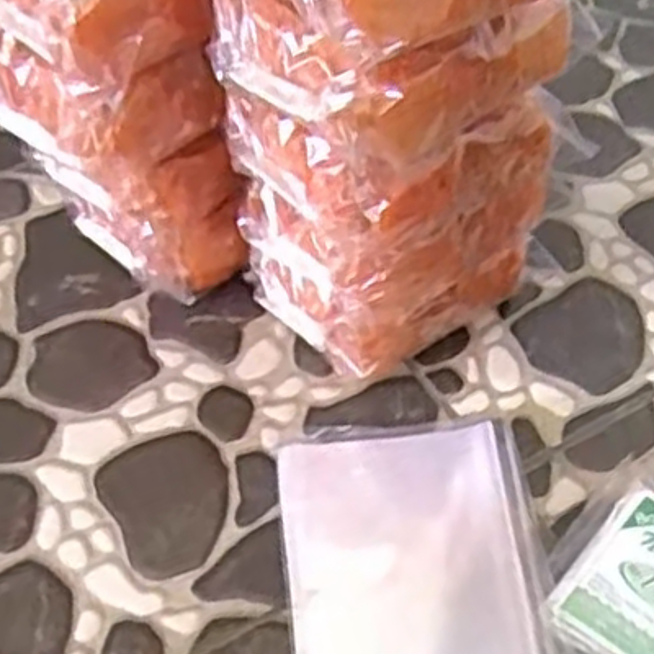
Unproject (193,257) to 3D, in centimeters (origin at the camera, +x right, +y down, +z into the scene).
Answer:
(-8.5, -4.4, 66.1)

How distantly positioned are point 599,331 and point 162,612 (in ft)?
1.05

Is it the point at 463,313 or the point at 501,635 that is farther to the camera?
the point at 463,313

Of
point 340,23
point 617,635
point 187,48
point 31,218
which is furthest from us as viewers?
point 31,218

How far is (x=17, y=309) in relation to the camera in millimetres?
673

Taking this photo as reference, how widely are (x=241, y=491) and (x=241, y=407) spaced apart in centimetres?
5.8

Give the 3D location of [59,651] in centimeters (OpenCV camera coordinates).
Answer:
(-14.0, 17.0, 53.3)

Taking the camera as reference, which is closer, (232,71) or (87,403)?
(232,71)

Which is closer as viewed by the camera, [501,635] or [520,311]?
[501,635]

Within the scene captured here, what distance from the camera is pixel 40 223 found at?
71.6 centimetres

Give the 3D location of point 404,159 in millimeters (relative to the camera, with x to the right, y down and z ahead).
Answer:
(37, -79, 490)

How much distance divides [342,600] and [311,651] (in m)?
0.03

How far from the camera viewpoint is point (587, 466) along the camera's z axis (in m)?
0.59

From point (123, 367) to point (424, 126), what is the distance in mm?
269

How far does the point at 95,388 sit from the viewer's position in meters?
0.63

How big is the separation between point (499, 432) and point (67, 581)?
258mm

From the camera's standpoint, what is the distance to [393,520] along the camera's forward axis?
0.56 m

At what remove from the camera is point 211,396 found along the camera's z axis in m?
0.63

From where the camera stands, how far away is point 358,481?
1.908 feet

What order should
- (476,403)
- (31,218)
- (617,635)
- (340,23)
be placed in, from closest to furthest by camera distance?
(340,23) → (617,635) → (476,403) → (31,218)

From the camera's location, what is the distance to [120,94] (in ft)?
1.78

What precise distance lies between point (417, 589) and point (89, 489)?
0.654 feet

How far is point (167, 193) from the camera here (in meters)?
0.60
